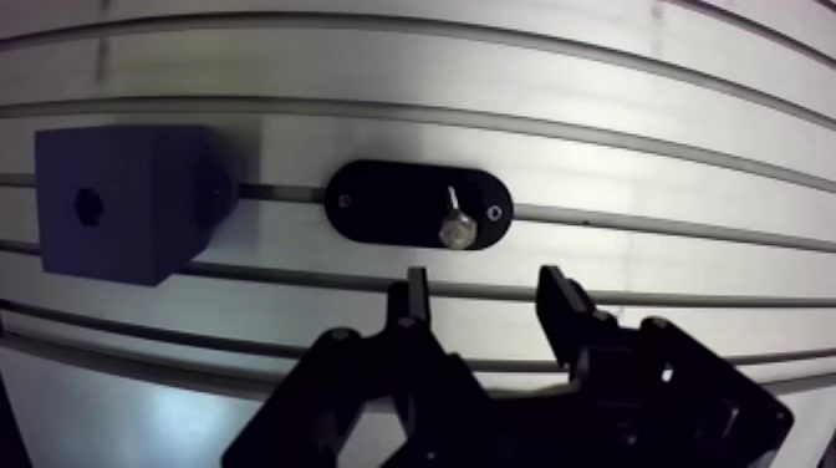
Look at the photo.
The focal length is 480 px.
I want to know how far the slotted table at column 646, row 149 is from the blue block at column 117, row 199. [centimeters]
29.8 cm
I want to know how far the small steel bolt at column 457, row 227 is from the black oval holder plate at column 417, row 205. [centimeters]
4.4 cm
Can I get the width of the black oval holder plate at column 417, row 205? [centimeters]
4.5 cm
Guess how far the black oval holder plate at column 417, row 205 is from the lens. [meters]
0.256 m
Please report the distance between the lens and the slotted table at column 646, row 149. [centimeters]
26.8 cm
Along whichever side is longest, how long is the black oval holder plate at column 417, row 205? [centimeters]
10.6 cm
